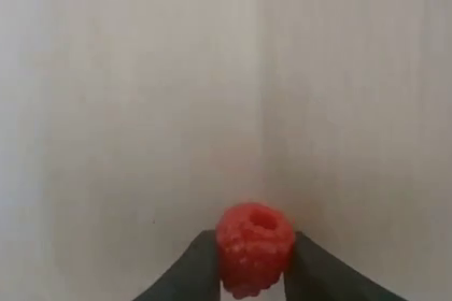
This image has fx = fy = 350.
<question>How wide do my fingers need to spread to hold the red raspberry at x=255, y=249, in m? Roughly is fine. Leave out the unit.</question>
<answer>0.02</answer>
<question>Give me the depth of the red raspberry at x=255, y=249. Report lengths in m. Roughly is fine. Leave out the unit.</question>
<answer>0.09</answer>
